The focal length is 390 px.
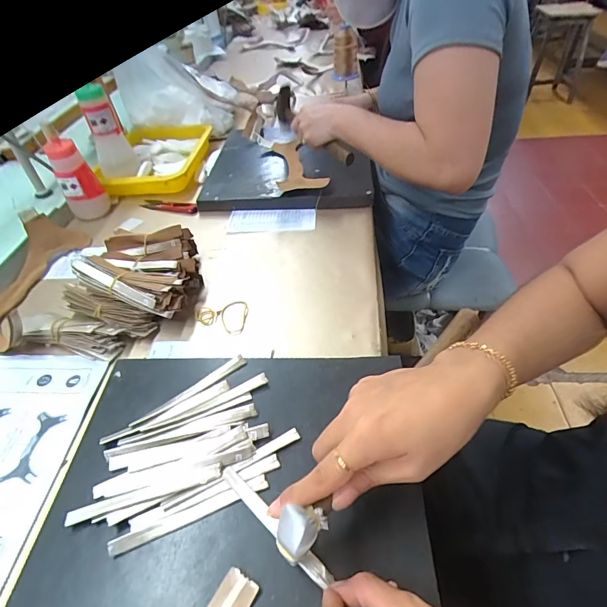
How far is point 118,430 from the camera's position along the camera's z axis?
35.7cm

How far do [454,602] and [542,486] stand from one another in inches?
6.14

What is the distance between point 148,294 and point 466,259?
650 millimetres

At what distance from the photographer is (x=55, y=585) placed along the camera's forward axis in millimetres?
282

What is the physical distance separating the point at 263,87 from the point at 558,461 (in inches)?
43.04

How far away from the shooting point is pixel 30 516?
0.332m

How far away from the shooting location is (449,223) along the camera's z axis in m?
0.674

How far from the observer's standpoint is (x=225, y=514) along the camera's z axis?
304 mm

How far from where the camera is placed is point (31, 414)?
0.404 m

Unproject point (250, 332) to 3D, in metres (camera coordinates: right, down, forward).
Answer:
(-0.063, 0.035, 0.460)

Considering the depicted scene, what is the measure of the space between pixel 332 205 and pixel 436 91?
217 millimetres

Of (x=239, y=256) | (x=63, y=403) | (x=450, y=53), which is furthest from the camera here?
(x=239, y=256)

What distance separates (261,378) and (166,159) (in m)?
0.583

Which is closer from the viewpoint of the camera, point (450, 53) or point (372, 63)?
point (450, 53)

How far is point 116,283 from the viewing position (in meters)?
0.454

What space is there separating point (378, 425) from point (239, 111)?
2.783ft

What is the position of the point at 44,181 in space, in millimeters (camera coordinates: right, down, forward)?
(-462, -217, 687)

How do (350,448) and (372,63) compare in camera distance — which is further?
(372,63)

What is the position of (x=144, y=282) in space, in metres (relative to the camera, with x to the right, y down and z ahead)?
(-0.191, -0.025, 0.464)

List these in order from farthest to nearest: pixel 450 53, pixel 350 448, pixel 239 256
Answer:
pixel 239 256 > pixel 450 53 > pixel 350 448

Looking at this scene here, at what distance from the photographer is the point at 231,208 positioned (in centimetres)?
65.2

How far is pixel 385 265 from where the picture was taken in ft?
2.330

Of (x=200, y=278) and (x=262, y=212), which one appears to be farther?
(x=262, y=212)
